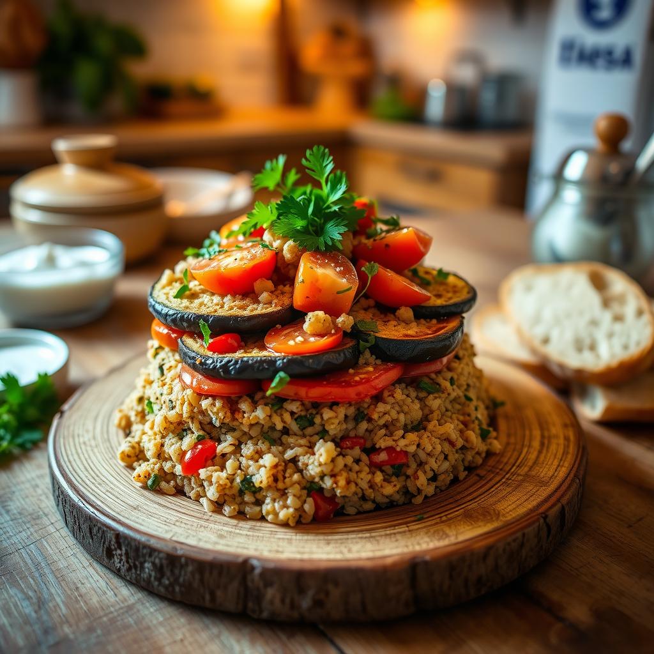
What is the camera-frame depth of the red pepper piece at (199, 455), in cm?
59.1
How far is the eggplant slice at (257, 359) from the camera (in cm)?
57.9
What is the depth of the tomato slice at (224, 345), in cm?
59.2
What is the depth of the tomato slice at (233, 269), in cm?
60.7
